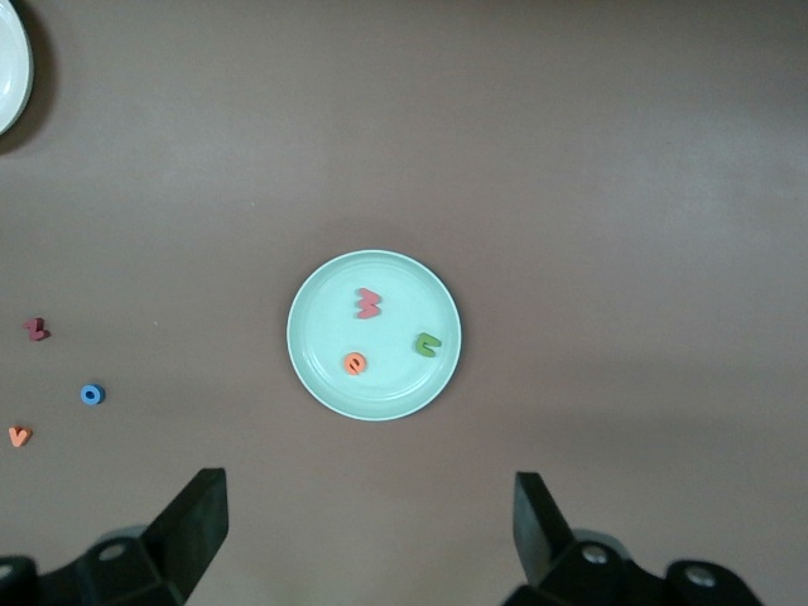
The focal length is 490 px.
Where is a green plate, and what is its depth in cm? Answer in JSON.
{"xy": [322, 341], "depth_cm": 57.6}
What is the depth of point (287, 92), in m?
0.54
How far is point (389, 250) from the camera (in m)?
0.56
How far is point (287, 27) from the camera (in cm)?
53.3
